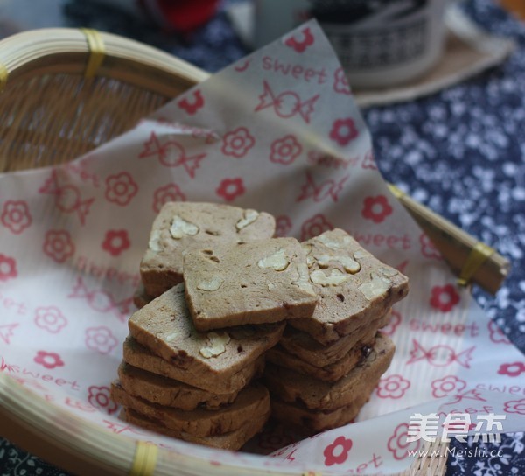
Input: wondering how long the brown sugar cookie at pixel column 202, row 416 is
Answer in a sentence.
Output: Judging from the image, the brown sugar cookie at pixel column 202, row 416 is about 0.052 m long.
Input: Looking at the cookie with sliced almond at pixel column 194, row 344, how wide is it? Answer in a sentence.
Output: For the cookie with sliced almond at pixel column 194, row 344, the width is 0.043 m.
